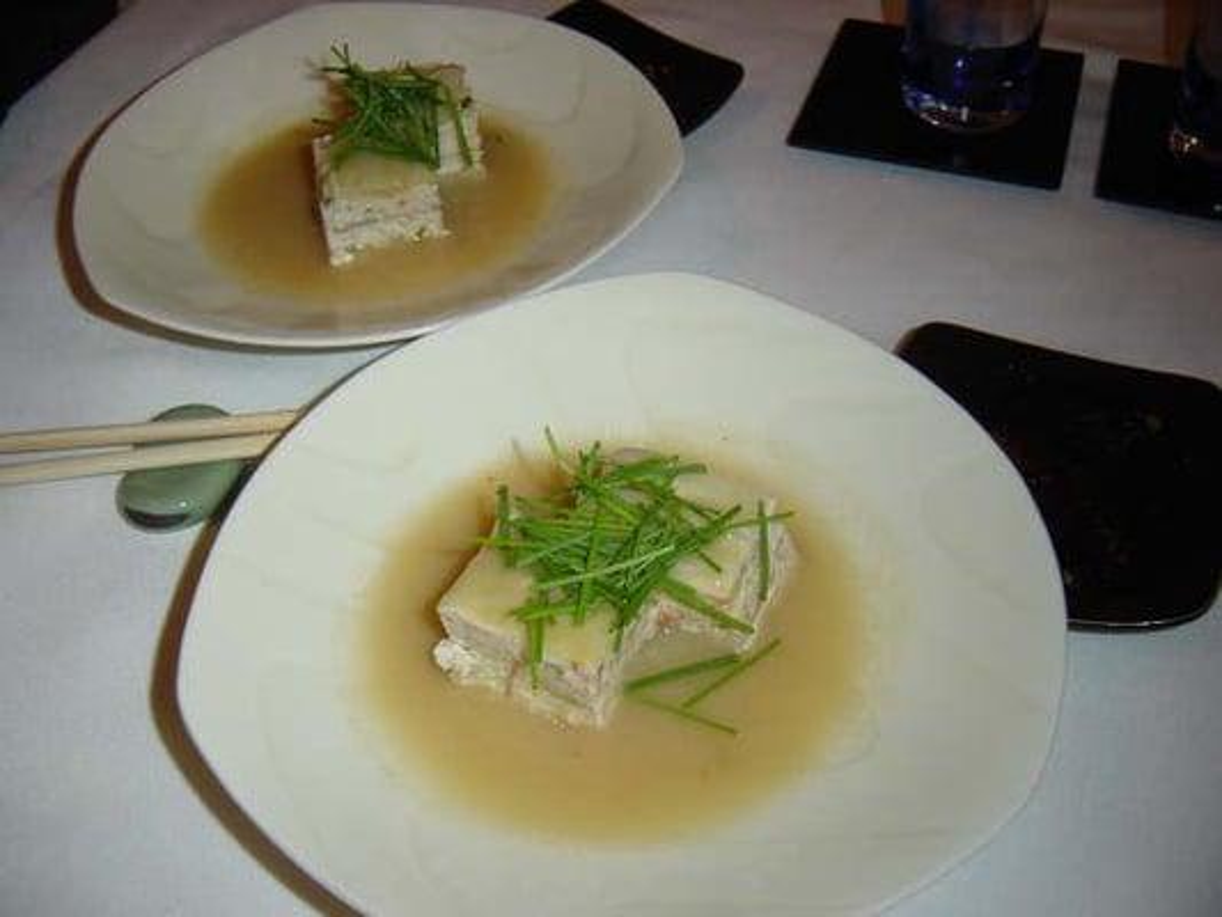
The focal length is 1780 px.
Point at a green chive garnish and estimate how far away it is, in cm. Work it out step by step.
Location: (613, 542)
Opposite edges: (484, 544), (780, 516)
Size in the image = sqrt((780 - 484)**2 + (544 - 516)**2) = 297 px
True size ~ 8.2 cm
Depth = focal length * true size / size in the image = 1780 * 8.2 / 297 = 49.1 cm
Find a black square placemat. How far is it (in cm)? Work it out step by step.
Location: (906, 138)
Opposite edges: (808, 95), (1067, 138)
Size in the image = sqrt((1067 - 808)**2 + (138 - 95)**2) = 263 px
True size ~ 10.4 cm
Depth = focal length * true size / size in the image = 1780 * 10.4 / 263 = 70.4 cm
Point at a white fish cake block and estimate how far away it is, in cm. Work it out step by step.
Location: (590, 645)
Opposite edges: (443, 668), (792, 558)
Size in the image = sqrt((792 - 443)**2 + (668 - 558)**2) = 366 px
True size ~ 10.0 cm
Depth = focal length * true size / size in the image = 1780 * 10.0 / 366 = 48.6 cm
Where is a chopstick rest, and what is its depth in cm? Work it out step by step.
Location: (179, 484)
Opposite edges: (131, 523), (225, 416)
Size in the image = sqrt((225 - 131)**2 + (523 - 416)**2) = 142 px
True size ~ 4.4 cm
Depth = focal length * true size / size in the image = 1780 * 4.4 / 142 = 55.2 cm
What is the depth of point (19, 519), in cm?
56.2
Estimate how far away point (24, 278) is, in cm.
66.1
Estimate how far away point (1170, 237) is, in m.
0.646
